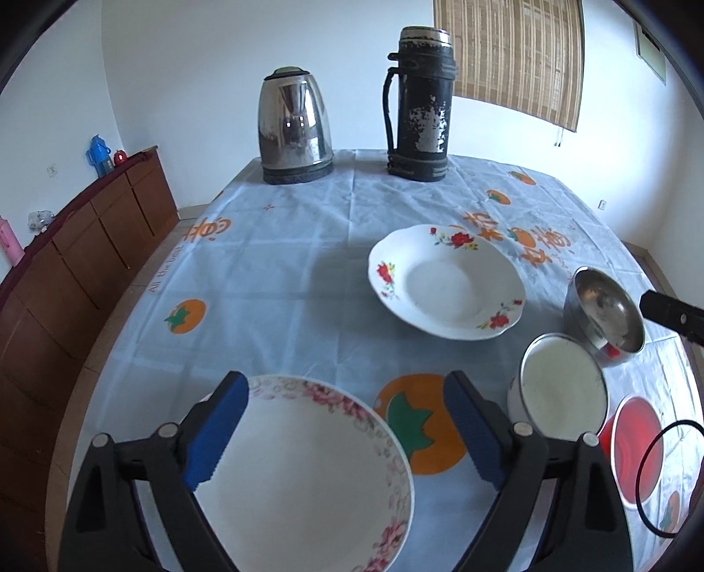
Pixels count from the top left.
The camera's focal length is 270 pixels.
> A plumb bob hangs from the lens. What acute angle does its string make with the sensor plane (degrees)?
45 degrees
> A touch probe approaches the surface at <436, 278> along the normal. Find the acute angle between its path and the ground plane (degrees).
90 degrees
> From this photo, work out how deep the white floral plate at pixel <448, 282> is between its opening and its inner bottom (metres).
0.028 meters
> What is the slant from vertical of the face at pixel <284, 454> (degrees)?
85 degrees
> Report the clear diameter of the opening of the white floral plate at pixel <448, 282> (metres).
0.163 meters
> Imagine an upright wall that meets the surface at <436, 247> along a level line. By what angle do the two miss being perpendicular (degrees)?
39 degrees
